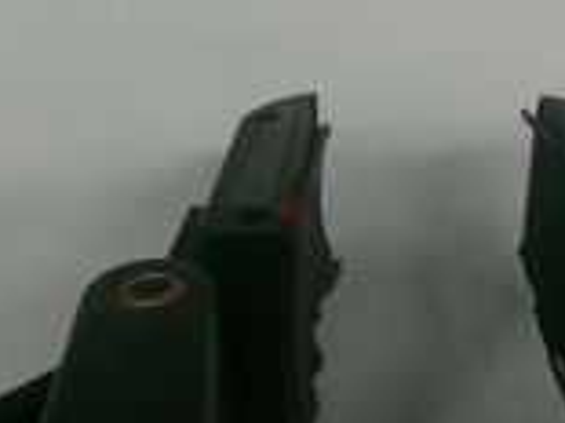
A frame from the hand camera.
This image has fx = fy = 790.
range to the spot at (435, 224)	11.8 cm.
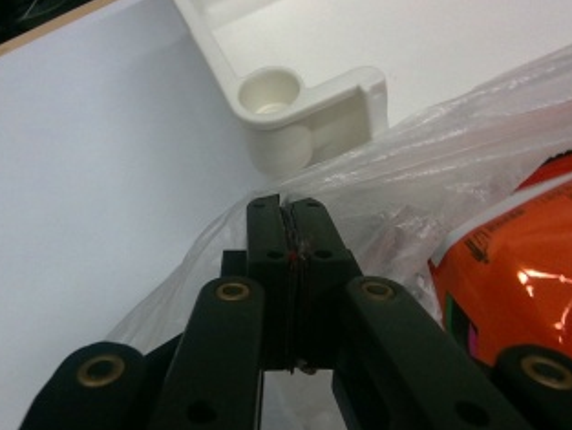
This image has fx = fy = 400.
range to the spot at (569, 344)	8.6 cm.
